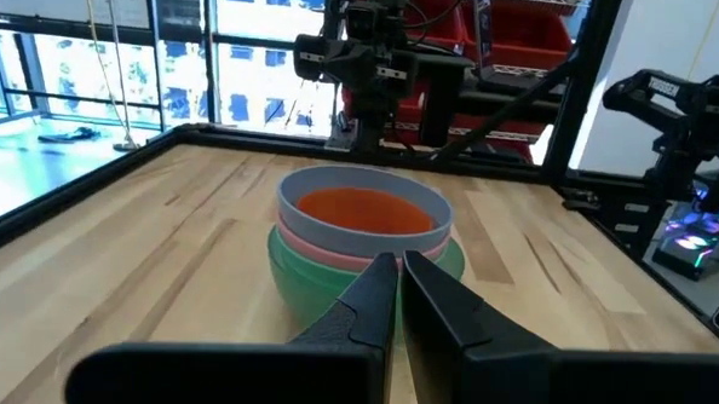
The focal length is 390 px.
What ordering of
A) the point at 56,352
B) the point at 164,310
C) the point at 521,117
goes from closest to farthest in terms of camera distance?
the point at 56,352
the point at 164,310
the point at 521,117

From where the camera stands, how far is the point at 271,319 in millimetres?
342

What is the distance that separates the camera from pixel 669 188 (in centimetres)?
76.4

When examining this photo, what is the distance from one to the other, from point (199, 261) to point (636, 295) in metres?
0.484

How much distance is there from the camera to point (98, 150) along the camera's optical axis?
3.006 metres

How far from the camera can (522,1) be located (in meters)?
1.887

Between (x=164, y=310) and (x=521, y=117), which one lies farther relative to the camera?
(x=521, y=117)

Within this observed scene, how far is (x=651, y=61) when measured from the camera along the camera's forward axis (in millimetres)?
2529

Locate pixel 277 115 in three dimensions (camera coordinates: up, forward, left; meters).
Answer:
(0.743, 3.371, 0.703)

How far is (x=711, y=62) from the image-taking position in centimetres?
242.6

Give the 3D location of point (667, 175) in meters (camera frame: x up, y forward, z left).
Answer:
(0.051, 0.757, -0.600)

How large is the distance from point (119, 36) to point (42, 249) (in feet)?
10.728

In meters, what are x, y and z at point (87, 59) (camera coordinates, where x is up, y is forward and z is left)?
(1.135, 3.095, 2.169)

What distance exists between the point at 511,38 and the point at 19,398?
7.442 ft

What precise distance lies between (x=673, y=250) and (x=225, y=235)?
281.5 cm

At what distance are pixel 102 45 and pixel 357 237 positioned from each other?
11.919 feet

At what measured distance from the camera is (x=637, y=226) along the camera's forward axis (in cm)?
79.2

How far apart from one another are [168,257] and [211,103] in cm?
317.7

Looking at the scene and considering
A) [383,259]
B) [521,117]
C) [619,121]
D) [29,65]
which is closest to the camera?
[383,259]

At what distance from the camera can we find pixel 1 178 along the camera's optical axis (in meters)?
2.406

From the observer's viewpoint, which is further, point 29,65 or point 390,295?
point 29,65

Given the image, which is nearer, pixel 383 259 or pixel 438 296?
pixel 438 296

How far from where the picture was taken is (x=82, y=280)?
0.364 meters
